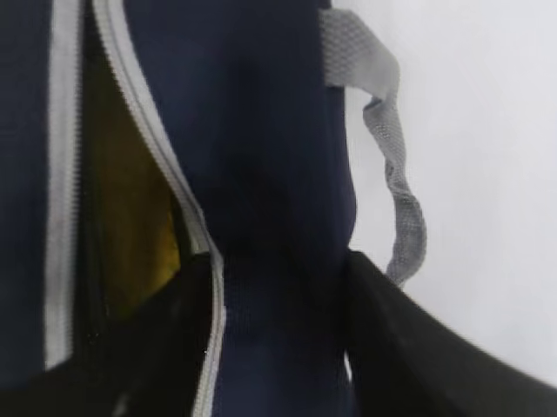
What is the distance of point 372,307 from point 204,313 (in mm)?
40

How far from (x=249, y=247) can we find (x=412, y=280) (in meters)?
0.24

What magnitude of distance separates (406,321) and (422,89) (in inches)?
11.09

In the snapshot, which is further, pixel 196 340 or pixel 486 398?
pixel 196 340

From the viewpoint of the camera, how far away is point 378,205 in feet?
1.08

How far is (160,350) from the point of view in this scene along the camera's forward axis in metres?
0.07

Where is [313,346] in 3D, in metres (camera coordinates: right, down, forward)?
(0.009, 0.043, 0.121)

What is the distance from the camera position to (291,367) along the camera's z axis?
0.12 metres

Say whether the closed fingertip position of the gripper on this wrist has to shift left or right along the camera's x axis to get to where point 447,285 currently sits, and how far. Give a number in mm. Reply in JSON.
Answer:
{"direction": "right", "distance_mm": 129}

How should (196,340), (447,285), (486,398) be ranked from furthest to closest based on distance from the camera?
(447,285) > (196,340) > (486,398)

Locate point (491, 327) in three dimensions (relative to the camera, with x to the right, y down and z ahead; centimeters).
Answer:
(16.1, 10.4, 33.0)

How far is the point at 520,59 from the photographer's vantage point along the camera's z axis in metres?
0.33

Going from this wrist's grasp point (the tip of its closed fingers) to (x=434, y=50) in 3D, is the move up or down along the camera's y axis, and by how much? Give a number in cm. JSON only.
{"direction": "up", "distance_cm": 13.5}

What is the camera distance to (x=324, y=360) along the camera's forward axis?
0.396ft

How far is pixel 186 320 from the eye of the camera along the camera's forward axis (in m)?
0.09

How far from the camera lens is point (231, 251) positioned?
118 millimetres

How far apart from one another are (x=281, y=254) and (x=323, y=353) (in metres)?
0.03

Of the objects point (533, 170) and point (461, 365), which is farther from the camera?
point (533, 170)

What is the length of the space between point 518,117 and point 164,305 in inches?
12.97

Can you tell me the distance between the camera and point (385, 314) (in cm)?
8.5

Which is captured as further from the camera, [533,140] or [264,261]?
[533,140]

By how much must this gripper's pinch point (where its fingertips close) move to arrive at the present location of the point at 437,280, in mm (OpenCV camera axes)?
(121, 42, 208)

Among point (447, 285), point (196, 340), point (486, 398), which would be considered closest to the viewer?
point (486, 398)

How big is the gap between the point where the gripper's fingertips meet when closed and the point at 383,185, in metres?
0.22

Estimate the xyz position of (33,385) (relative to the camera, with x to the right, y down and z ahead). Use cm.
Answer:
(-3.6, 2.8, 6.2)

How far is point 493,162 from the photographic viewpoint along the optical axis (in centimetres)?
33.1

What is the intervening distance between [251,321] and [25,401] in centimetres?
6.8
